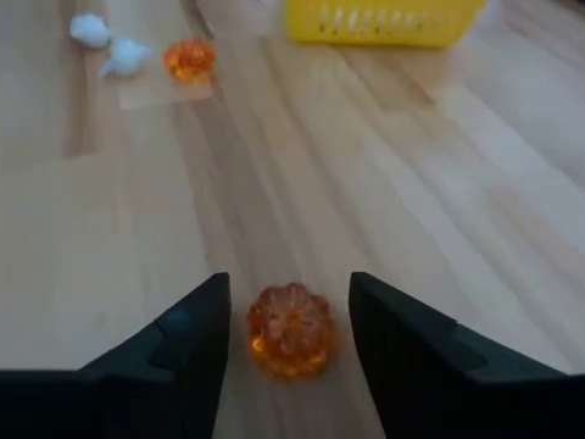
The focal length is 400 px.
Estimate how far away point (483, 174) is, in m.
0.148
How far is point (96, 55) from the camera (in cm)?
19.9
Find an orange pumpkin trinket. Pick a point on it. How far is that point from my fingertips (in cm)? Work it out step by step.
Where the fingertips would meet: at (289, 288), depth ≈ 10.9 cm
Orange pumpkin trinket: at (289, 316), depth ≈ 10.5 cm
Forward = object depth - fingertip depth = 10.5 - 10.9 = -0.4 cm
Right of the fingertips ≈ 0.0 cm
Down from the fingertips ≈ 0.7 cm
Total distance = sqrt(forward^2 + right^2 + down^2) = sqrt((-0.4)^2 + 0.0^2 + 0.7^2) = 0.8 cm
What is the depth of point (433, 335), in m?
0.069
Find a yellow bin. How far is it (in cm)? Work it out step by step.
Pixel: (427, 23)
Edges: (287, 23), (471, 23)
Size in the image = 471 - 287 = 184 px
Real size ≈ 9.0 cm
Distance from the camera = focal length * real size / size in the image = 400 * 9.0 / 184 = 19.6 cm
